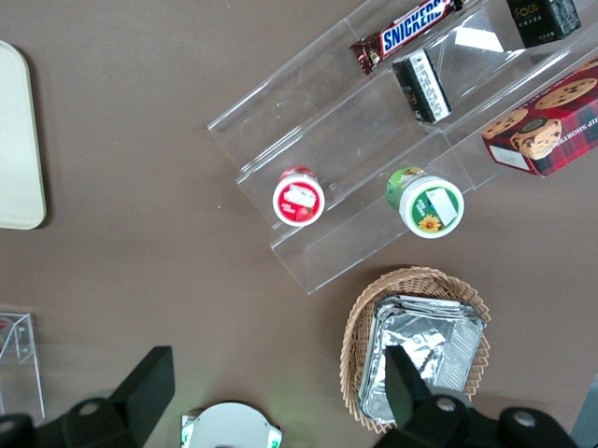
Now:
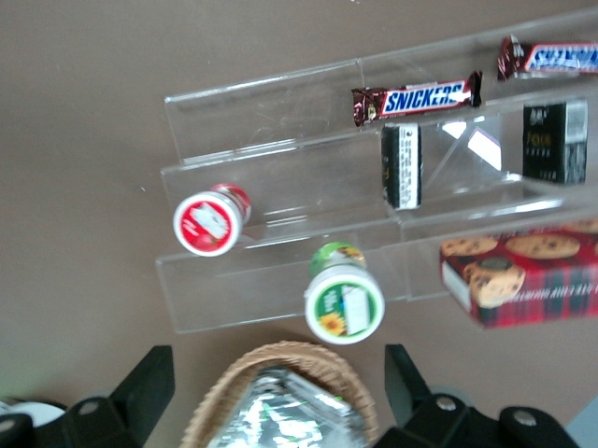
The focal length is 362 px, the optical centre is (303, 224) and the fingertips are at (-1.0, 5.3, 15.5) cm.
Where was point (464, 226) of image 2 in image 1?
[494, 111]
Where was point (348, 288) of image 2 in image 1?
[430, 192]
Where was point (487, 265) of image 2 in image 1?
[527, 129]
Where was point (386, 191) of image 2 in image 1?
[418, 114]
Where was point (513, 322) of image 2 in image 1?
[566, 161]
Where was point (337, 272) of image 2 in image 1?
[416, 185]
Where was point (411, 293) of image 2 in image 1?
[473, 183]
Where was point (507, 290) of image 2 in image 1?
[552, 138]
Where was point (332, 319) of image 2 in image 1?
[428, 220]
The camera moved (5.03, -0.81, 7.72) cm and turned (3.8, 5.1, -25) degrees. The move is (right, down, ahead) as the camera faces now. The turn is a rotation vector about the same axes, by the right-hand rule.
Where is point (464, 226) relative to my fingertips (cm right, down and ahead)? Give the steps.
In image 1: (494, 111)
Lens distortion: small, but the parallax is too slight for a reliable depth
Depth by eye ≈ 32.6 cm
Right of the camera ≈ 14.7 cm
Down from the camera ≈ 0.2 cm
Offset = (right, down, depth) - fingertips = (14.7, 0.2, 32.6) - (-1.0, 5.3, 15.5) = (15.7, -5.1, 17.1) cm
If I closed now, would that point be between the fingertips? no
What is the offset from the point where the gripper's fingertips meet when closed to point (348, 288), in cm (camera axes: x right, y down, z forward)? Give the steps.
In image 1: (430, 192)
Lens distortion: small
Without the rotation = (430, 192) rotated by (-3.8, -5.1, 25) degrees = (392, 264)
Shift in x = 392 - 348 = 44 px
Pixels from centre = 392 - 303 = 89 px
Depth = (focal length * move right - pixels from centre * move ahead) / shift = (362 * 5.03 - 89 * 7.72) / 44 = (1820.86 - 687.08) / 44 = 1133.78 / 44 = 25.8 cm
Right of the camera = (x - centre x) * depth / focal length = (348 - 303) * 25.8 / 362 = 3.2 cm
Down from the camera = (y - centre y) * depth / focal length = (288 - 224) * 25.8 / 362 = 4.6 cm
Offset = (right, down, depth) - fingertips = (3.2, 4.6, 25.8) - (-1.0, 5.3, 15.5) = (4.2, -0.7, 10.3) cm
If I closed now, would that point be between the fingertips? no
